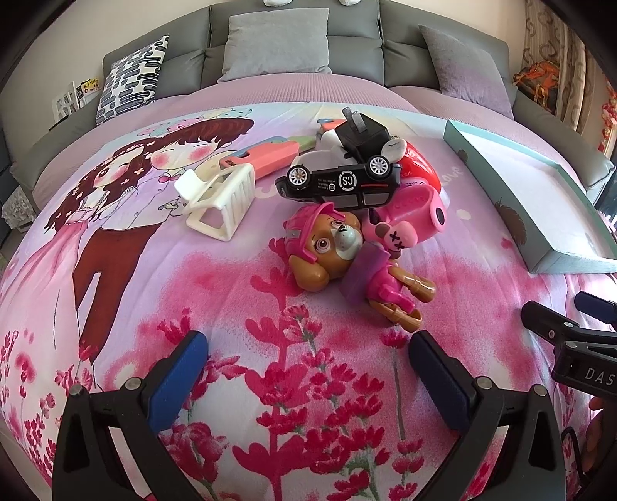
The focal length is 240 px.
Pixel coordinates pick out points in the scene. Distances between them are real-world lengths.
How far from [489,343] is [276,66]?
0.90 meters

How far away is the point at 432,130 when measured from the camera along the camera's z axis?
0.908 ft

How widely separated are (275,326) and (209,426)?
5.8 cm

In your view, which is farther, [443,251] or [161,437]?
[443,251]

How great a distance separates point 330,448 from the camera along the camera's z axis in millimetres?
73

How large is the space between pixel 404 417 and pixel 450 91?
976 millimetres

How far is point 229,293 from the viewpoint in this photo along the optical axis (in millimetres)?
121

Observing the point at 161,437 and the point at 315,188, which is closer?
the point at 161,437

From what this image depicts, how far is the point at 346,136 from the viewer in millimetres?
146

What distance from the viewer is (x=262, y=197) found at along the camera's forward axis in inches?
6.78

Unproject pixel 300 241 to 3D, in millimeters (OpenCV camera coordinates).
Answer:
(-3, -11, 105)

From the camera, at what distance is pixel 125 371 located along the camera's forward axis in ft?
0.29

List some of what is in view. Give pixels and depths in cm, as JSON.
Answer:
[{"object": "bedspread", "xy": [216, 292], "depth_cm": 12.1}, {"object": "black toy car", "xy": [339, 180], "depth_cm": 11.9}, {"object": "white basket", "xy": [219, 200], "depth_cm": 12.5}]

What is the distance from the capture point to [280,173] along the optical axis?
0.19 meters

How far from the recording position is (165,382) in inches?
2.52

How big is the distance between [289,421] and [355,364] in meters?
0.04

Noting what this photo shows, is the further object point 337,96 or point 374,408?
point 337,96

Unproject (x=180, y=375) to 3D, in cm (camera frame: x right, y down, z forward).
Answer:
(-4.9, 4.2, 7.4)
